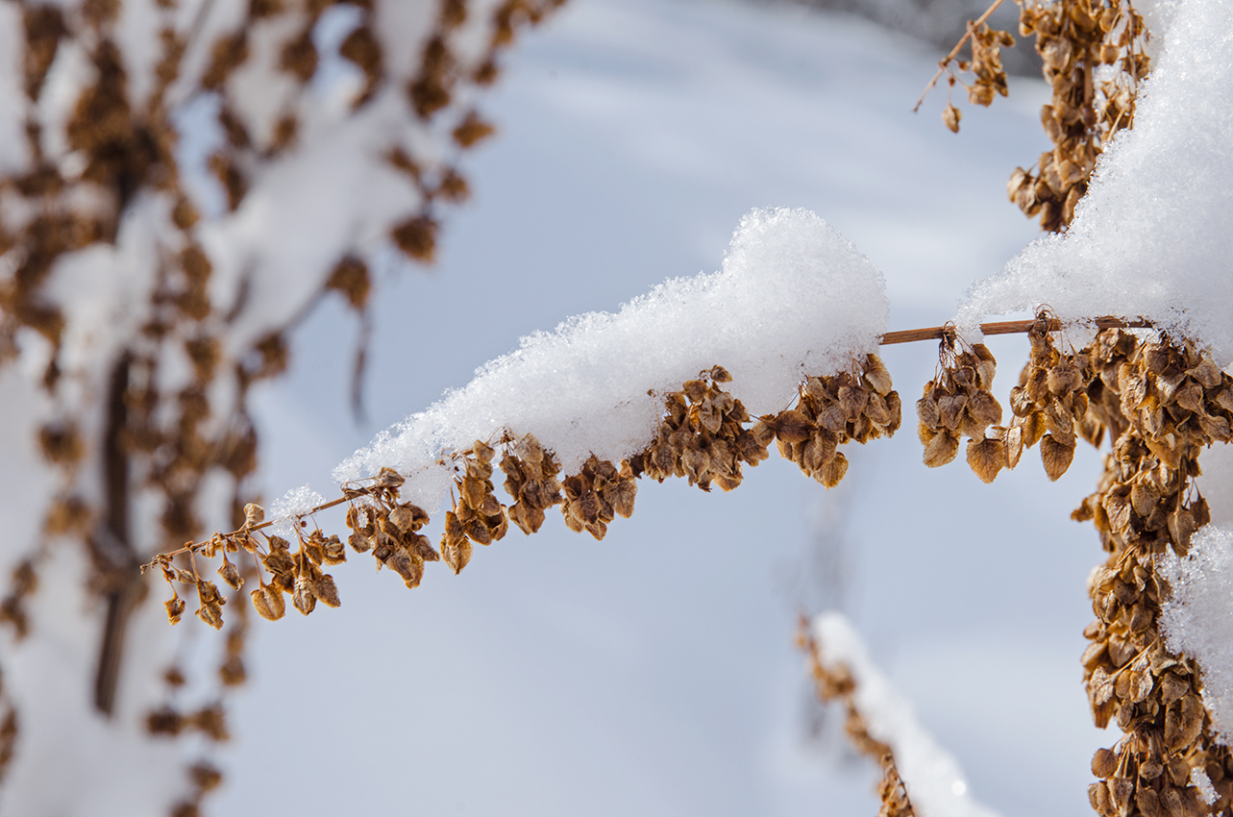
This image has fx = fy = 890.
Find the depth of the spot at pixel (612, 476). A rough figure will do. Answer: ~0.13 metres.
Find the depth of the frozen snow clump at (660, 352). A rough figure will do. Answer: ~0.13 metres.
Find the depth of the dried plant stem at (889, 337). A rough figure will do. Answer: ~0.12 metres.
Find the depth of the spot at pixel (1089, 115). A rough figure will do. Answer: ~0.17 metres.
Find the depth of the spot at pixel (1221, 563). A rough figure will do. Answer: ~0.14 metres.
